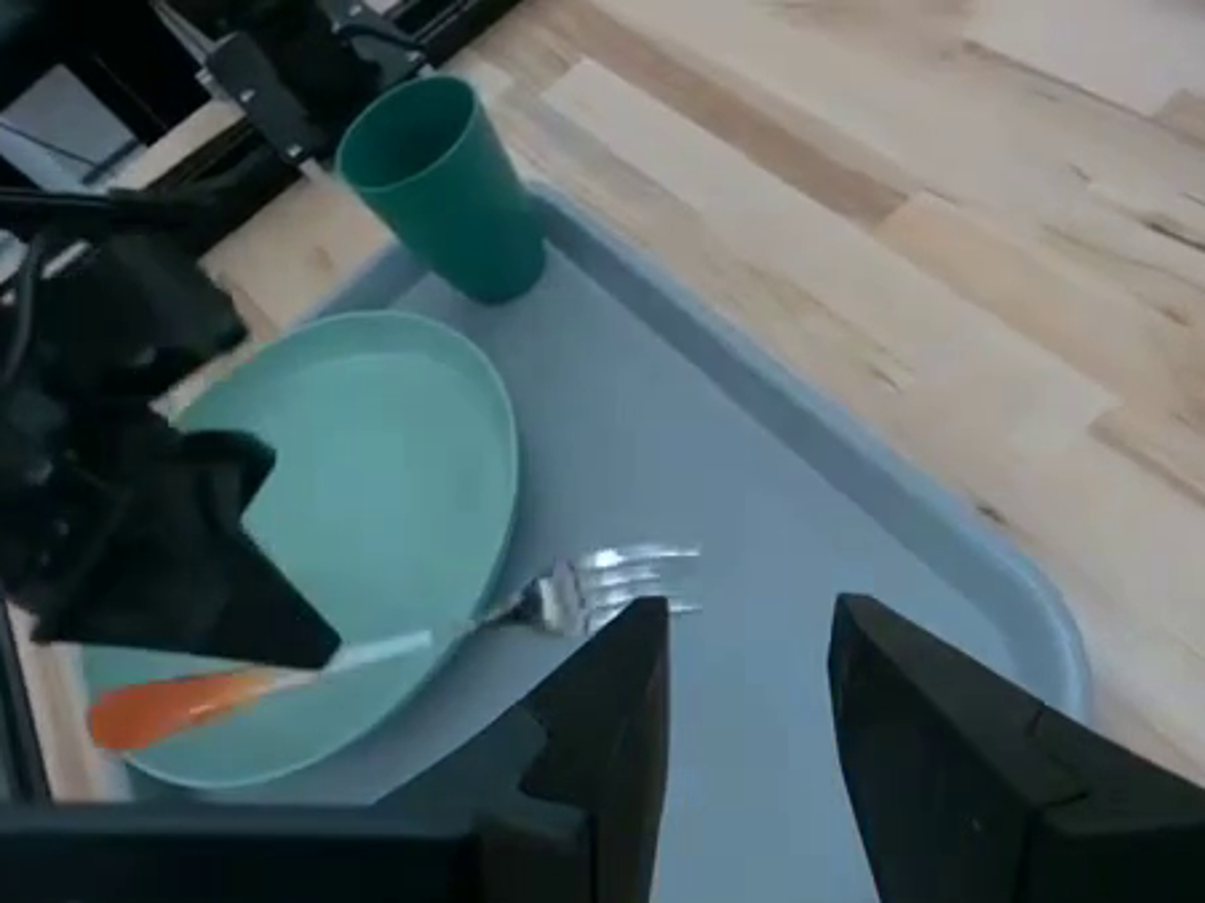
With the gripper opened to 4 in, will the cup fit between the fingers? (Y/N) Y.
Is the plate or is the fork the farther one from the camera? The plate.
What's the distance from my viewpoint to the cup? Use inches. 16.0 in.
